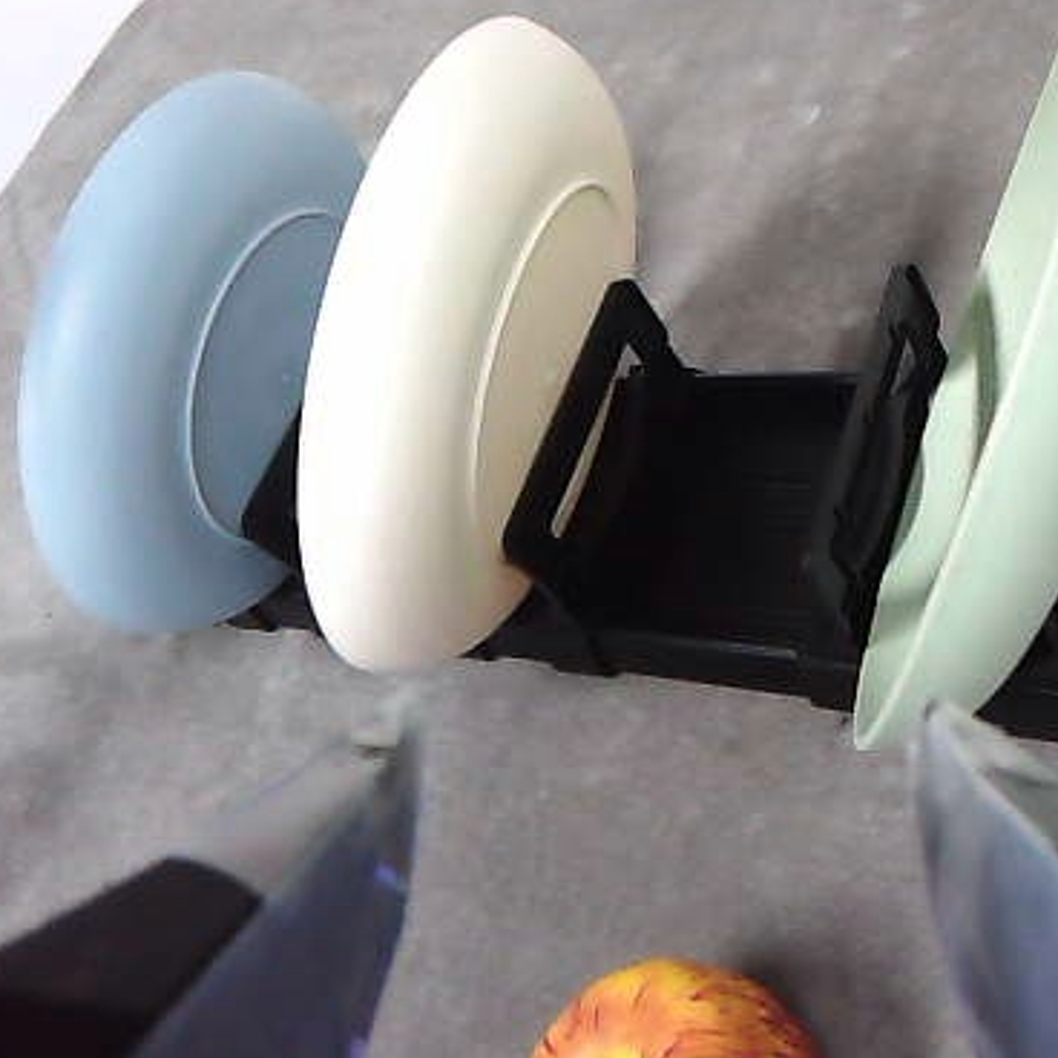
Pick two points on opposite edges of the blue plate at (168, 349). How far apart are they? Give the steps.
True size ≈ 18.5 cm
Edges: (124, 628), (229, 72)
Apparent size = √((229 - 124)² + (628 - 72)²) = 566 px
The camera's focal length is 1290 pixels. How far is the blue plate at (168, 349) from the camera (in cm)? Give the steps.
Distance = focal length × true size / apparent size = 1290 × 18.5 / 566 = 42.2 cm
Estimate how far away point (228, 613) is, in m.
0.465
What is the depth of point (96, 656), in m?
0.575
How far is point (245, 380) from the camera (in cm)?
43.1
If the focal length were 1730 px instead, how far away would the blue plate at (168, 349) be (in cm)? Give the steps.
Distance = focal length × true size / apparent size = 1730 × 18.5 / 566 = 56.5 cm
